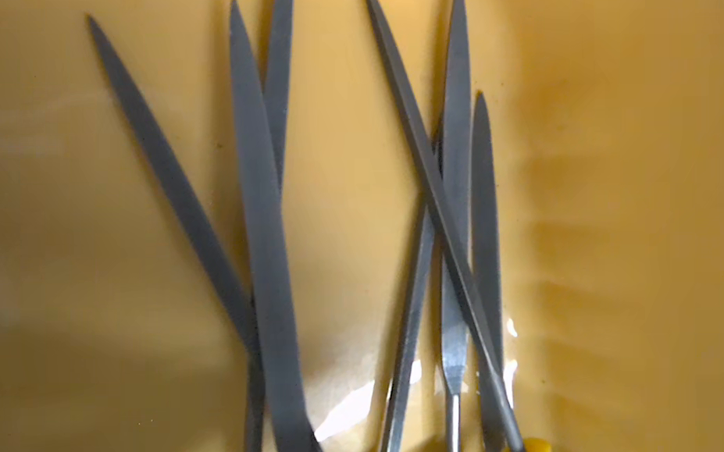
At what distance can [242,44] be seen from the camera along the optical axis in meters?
0.105

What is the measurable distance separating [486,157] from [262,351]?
6.7 cm

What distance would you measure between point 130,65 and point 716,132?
0.104 metres

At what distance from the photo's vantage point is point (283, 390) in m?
0.111

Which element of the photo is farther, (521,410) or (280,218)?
(521,410)

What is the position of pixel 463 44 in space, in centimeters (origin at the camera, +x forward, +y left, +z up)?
(12.0, -2.4, 3.9)

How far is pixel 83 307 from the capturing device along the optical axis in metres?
0.102

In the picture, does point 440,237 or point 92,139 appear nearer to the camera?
point 92,139

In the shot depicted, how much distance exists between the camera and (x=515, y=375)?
13.8cm

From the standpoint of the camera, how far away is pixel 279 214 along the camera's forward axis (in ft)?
0.357

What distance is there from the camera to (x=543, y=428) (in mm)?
137

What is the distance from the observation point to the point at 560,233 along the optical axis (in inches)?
4.80

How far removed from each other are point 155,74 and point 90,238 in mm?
30

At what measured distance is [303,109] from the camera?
113mm

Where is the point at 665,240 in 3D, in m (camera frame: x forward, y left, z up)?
(0.097, -0.060, -0.003)

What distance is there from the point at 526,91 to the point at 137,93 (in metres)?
0.083
